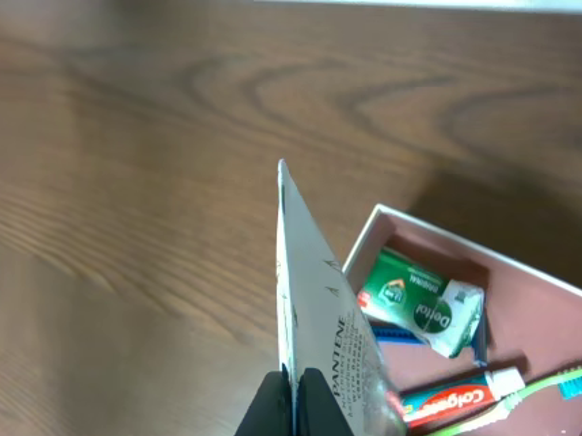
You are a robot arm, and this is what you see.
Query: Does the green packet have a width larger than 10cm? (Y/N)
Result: N
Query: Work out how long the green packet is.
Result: 8.8cm
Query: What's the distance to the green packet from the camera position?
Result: 33.5cm
